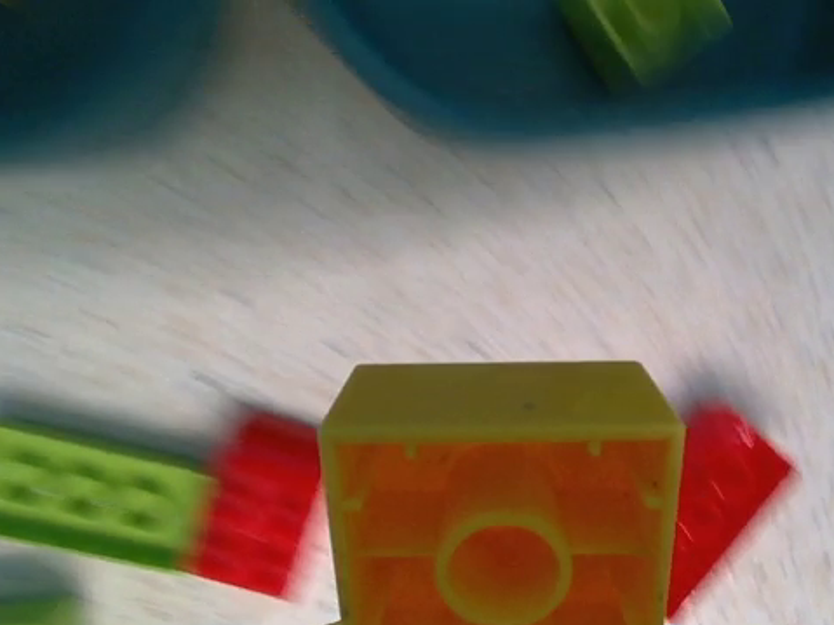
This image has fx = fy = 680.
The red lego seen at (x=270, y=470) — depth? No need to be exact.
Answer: Looks like 19cm.
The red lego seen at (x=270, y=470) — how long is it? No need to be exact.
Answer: Roughly 5cm.
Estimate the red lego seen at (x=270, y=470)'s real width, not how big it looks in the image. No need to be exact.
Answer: About 3cm across.
